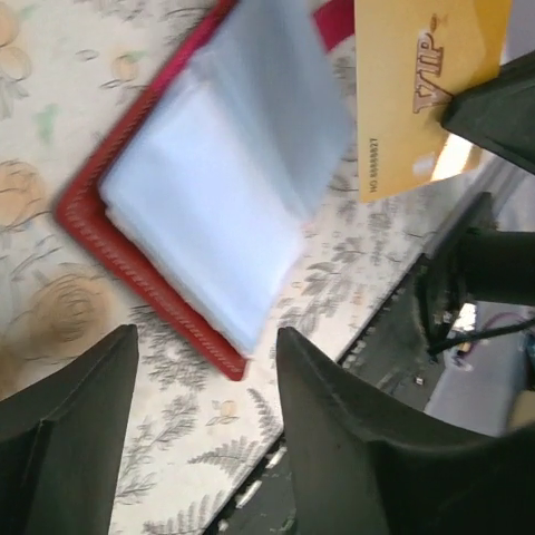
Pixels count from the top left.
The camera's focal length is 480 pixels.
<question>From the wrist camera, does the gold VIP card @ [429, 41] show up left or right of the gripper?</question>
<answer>right</answer>
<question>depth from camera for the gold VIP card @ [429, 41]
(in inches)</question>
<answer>6.2in</answer>
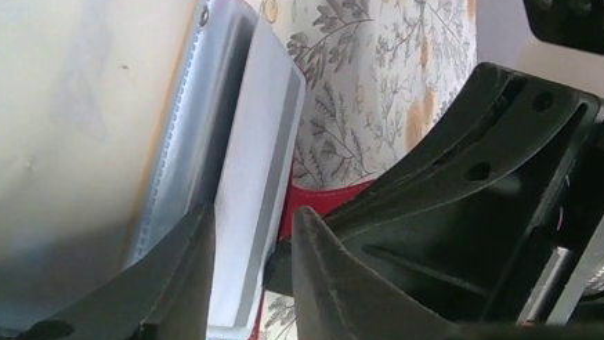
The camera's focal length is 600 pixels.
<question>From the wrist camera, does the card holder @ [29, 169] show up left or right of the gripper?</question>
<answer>left</answer>
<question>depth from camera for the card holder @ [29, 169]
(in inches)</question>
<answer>4.4in</answer>
